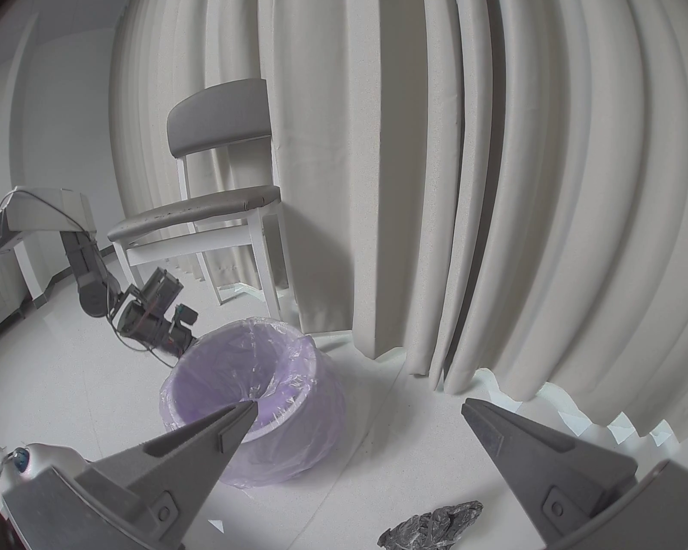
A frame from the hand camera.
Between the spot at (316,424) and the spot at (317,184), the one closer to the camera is the spot at (316,424).
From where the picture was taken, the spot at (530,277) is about 0.35 m away.
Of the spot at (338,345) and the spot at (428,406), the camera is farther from the spot at (338,345).
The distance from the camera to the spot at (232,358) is 0.36 m.
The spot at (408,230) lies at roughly 0.44 m from the camera.
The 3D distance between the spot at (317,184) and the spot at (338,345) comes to 0.45 m.
